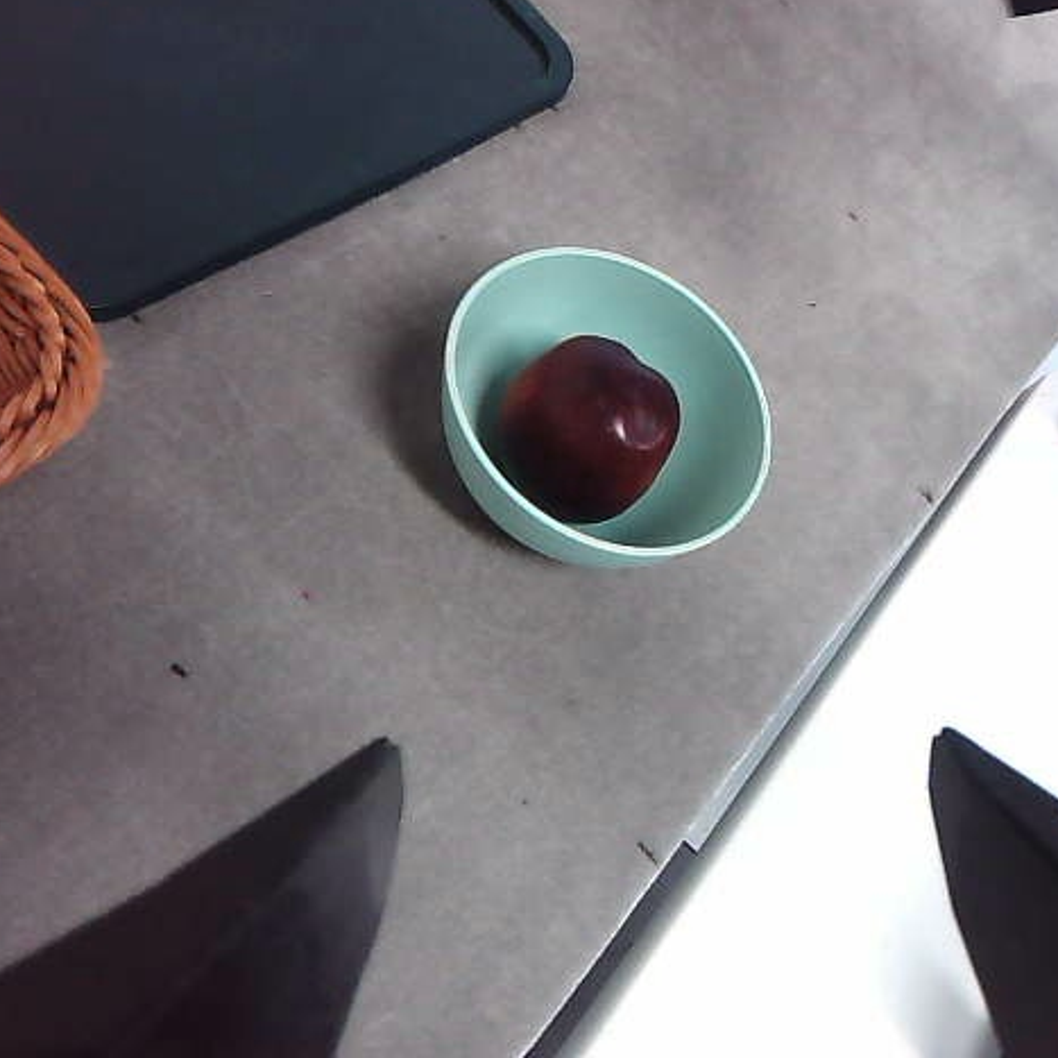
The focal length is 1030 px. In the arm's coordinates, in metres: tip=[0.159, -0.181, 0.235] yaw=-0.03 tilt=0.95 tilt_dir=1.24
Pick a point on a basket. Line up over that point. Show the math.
Basket: at (14, 356)
Where the gripper would land: (385, 978)
Offset right in the picture ≈ -0.125 m
Offset up in the picture ≈ 0.137 m
Picture right, in the arm's axes = (cos(yaw), sin(yaw)) = (cos(-0.03), sin(-0.03)) = (1.000, -0.030)
Picture up, in the arm's axes = (-sin(yaw), cos(yaw)) = (0.030, 1.000)
Move = offset right × picture right + offset up × picture up = -0.125 × (1.000, -0.030) + 0.137 × (0.030, 1.000) = (-0.121, 0.141) m
Target = tip + move = (0.159, -0.181) + (-0.121, 0.141) = (0.038, -0.040) m
Length of the move = √((-0.121)² + 0.141²) = 0.186 m
Lined up before moving (within 0.02 m)? 0.186 ≥ 0.02, so no
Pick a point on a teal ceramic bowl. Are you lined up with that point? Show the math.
Teal ceramic bowl: at (544, 297)
Where the gripper would land: (385, 978)
Offset right in the picture ≈ 0.019 m
Offset up in the picture ≈ 0.227 m
Picture right, in the arm's axes = (cos(yaw), sin(yaw)) = (cos(-0.03), sin(-0.03)) = (1.000, -0.030)
Picture up, in the arm's axes = (-sin(yaw), cos(yaw)) = (0.030, 1.000)
Move = offset right × picture right + offset up × picture up = 0.019 × (1.000, -0.030) + 0.227 × (0.030, 1.000) = (0.026, 0.226) m
Target = tip + move = (0.159, -0.181) + (0.026, 0.226) = (0.185, 0.045) m
Length of the move = √(0.026² + 0.226²) = 0.227 m
Lined up (within 0.02 m)? 0.227 ≥ 0.02, so no
